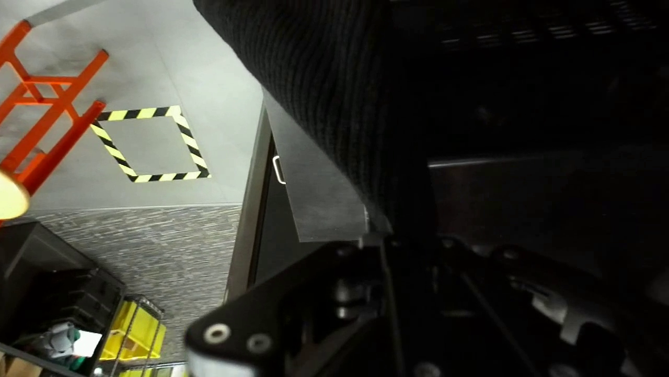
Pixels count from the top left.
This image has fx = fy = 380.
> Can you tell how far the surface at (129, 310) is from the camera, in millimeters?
It's about 3335mm away.
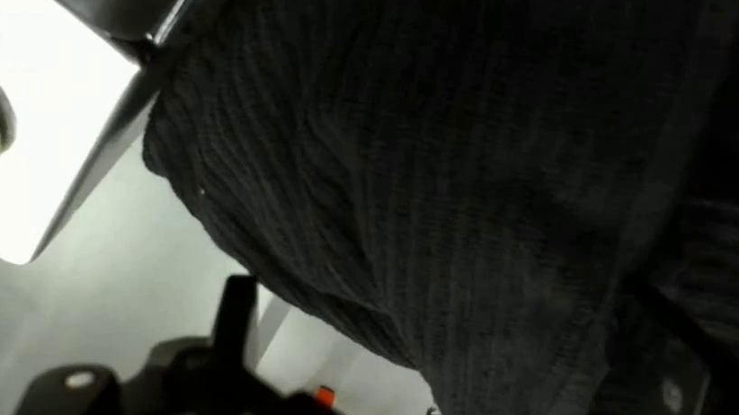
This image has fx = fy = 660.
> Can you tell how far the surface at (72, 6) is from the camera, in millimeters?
It's about 147mm away.
